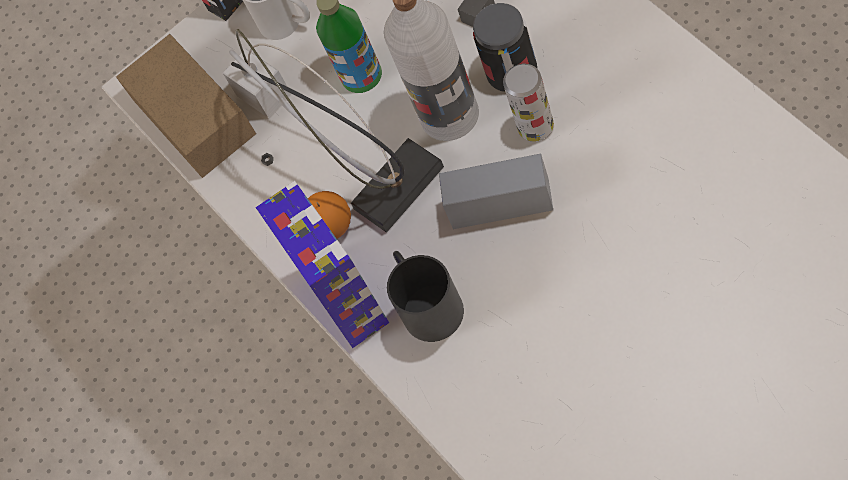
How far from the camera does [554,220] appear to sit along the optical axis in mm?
2143

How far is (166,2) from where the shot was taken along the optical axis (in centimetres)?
353.0

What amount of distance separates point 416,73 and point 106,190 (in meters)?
1.449

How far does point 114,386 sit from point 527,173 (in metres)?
1.351

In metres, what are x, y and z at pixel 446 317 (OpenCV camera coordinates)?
(0.030, 0.104, 2.055)

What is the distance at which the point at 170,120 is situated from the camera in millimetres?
2263

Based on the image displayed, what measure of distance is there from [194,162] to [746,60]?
136.4 cm

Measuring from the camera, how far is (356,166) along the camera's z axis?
211.1 cm

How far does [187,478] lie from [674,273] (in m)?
1.307

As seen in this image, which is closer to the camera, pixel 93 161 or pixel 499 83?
pixel 499 83

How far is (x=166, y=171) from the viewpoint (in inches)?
131.17

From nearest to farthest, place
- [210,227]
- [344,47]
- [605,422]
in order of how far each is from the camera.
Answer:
[605,422] → [344,47] → [210,227]

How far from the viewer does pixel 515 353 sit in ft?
6.794

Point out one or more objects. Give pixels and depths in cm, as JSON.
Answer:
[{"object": "bottle", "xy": [347, 46], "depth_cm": 219.0}]

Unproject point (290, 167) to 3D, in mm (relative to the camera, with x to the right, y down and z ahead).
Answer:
(-197, -107, 2271)

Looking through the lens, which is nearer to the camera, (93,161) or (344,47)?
(344,47)

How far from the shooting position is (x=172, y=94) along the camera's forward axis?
7.486ft

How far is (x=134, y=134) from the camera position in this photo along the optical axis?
3.391m
